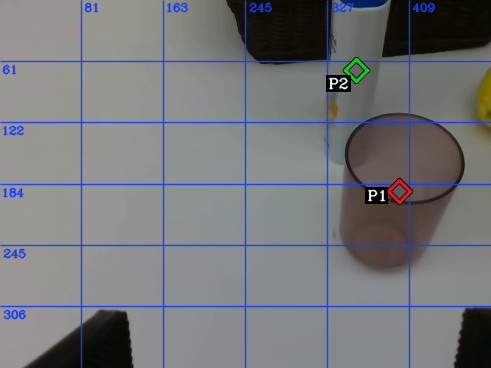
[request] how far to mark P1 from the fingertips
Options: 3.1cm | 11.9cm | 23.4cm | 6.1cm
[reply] 23.4cm
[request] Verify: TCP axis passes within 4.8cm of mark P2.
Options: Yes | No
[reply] No
